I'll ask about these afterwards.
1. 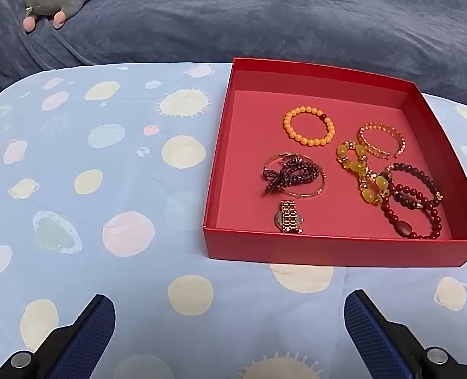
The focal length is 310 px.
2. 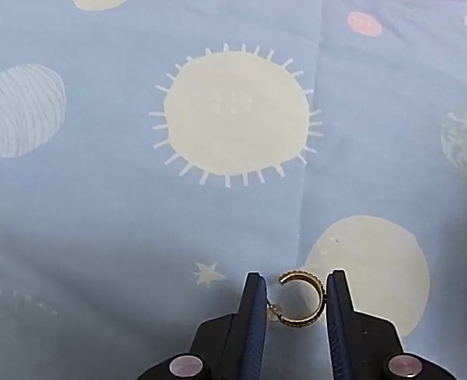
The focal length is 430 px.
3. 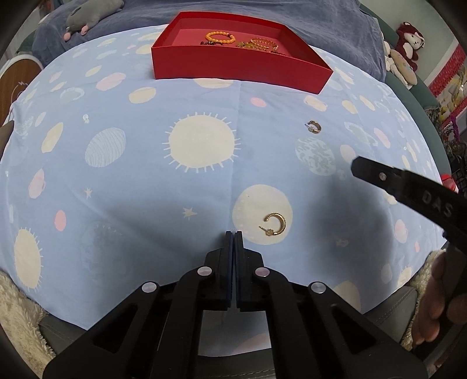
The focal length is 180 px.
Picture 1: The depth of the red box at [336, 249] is 210 millimeters.
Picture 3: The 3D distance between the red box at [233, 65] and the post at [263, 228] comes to 190 millimeters.
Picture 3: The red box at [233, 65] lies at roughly 183 millimeters from the camera.
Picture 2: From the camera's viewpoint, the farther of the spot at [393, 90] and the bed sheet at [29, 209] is the spot at [393, 90].
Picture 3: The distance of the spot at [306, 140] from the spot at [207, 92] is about 125 millimeters.
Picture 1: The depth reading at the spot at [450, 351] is 179 millimeters.
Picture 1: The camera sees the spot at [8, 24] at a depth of 727 millimeters.
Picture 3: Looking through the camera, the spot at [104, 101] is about 159 millimeters away.
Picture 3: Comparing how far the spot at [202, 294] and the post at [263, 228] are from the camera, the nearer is the spot at [202, 294].
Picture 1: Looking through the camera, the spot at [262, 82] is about 371 millimeters away.
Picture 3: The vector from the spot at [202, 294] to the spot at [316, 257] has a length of 106 millimeters.
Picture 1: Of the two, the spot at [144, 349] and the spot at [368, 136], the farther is the spot at [368, 136].
